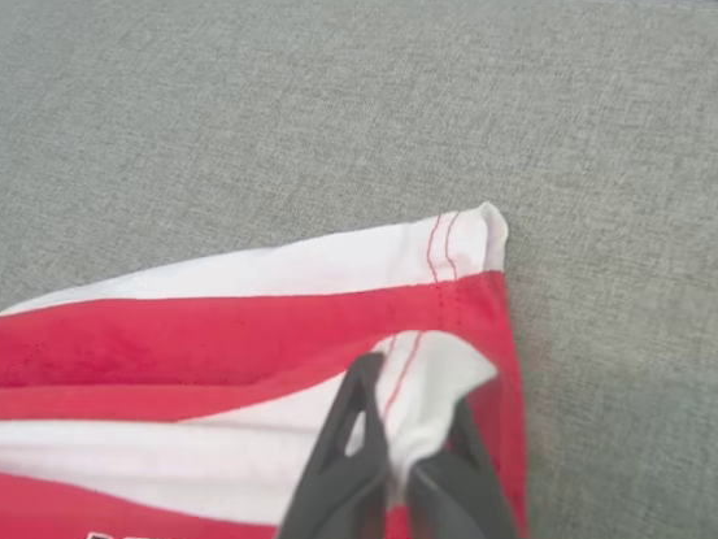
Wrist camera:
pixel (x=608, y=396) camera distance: 14 cm
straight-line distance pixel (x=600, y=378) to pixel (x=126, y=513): 12 cm
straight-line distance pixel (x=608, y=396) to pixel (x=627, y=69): 9 cm
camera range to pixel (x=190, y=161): 22 cm
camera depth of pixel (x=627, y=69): 18 cm
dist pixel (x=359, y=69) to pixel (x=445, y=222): 7 cm
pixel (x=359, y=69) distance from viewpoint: 21 cm
